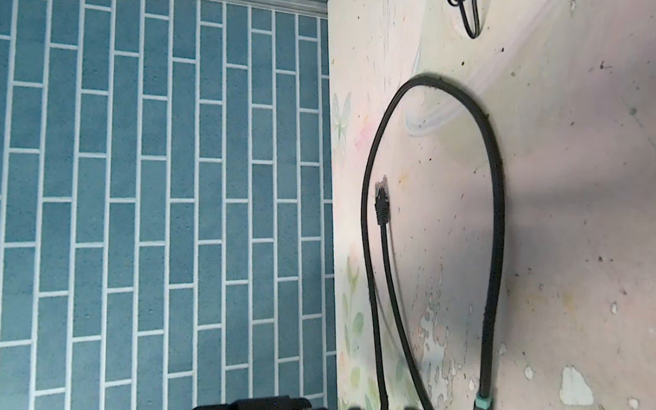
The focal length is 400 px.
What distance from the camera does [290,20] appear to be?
2.404 feet

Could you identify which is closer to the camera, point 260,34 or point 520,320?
point 520,320

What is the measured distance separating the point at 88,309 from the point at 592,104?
0.676 m

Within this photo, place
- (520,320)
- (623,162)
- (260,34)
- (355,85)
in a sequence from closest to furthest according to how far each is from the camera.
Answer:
(623,162)
(520,320)
(355,85)
(260,34)

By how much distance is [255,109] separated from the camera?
705 millimetres

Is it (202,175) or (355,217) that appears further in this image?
(202,175)

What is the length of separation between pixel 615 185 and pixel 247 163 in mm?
598

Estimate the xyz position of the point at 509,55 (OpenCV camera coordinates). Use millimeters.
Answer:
(110, -84, 224)

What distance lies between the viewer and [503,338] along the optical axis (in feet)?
0.759

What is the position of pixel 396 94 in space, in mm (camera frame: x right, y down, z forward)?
(71, -102, 388)

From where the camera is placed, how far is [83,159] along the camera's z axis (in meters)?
0.642

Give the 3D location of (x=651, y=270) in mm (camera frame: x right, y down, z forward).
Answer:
(129, 24, 142)

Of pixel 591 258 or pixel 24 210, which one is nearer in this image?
pixel 591 258

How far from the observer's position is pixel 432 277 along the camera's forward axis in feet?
1.052

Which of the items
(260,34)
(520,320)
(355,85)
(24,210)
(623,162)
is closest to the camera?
(623,162)

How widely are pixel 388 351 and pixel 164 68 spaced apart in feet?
1.788

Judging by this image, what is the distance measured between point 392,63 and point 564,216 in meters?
0.263

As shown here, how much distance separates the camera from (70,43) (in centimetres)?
65.3

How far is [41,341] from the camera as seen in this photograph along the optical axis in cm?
61.0

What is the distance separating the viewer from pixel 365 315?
1.625 feet

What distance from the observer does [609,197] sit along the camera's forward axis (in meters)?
0.160

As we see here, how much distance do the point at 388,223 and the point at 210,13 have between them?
0.506 m

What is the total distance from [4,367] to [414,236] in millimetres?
594
